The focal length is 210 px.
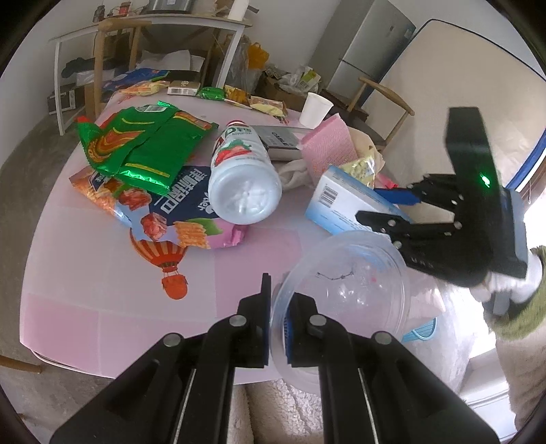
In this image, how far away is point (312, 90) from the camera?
151.9cm

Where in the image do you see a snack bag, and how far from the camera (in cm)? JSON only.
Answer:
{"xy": [160, 212], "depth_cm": 16.9}

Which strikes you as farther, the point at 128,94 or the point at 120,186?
the point at 128,94

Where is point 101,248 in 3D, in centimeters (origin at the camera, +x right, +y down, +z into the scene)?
(-15.4, 1.7, 14.0)

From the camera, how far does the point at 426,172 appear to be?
3.558ft

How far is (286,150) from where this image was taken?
0.987 feet

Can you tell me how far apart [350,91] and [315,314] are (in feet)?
6.857

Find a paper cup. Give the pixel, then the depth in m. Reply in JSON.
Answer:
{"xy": [315, 109], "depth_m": 0.431}

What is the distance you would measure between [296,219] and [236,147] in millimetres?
112

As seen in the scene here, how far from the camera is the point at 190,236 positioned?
0.554 ft

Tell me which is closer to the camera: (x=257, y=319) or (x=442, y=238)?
(x=257, y=319)

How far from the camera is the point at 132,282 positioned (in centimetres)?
13.8

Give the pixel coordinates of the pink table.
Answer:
[85,273]

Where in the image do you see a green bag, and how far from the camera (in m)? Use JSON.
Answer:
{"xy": [147, 146], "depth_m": 0.191}

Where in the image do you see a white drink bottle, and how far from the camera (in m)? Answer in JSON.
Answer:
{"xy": [244, 184], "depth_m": 0.162}

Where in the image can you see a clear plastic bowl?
(347, 273)

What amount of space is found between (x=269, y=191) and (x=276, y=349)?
12.0 cm

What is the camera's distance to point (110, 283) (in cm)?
12.8

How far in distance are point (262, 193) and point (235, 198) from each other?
0.023 meters

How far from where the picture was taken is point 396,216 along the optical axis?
0.167 metres

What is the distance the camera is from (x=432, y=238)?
128mm

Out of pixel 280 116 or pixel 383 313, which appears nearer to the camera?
pixel 383 313

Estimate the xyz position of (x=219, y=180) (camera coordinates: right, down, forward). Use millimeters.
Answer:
(-41, -38, 156)
